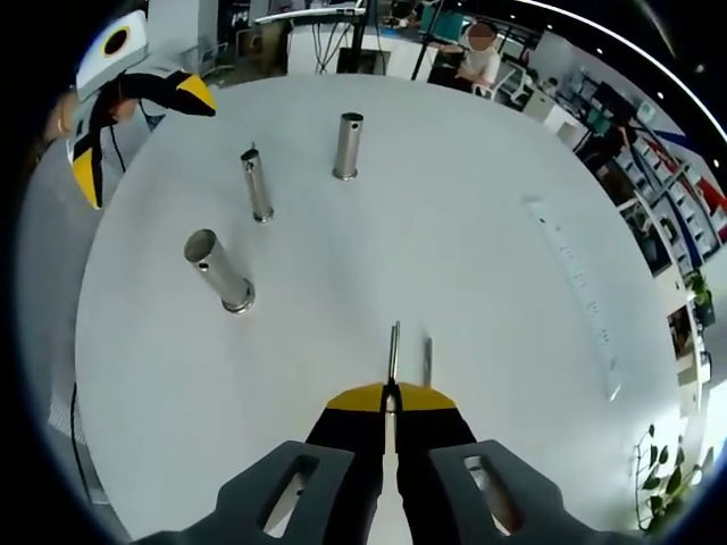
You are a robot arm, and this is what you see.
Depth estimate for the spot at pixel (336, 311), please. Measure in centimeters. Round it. About 16cm.
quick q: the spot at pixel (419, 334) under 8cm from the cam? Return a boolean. False
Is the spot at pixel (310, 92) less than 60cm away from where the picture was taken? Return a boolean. True
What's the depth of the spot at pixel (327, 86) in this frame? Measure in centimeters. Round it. About 35cm.
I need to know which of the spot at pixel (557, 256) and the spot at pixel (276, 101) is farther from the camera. The spot at pixel (276, 101).
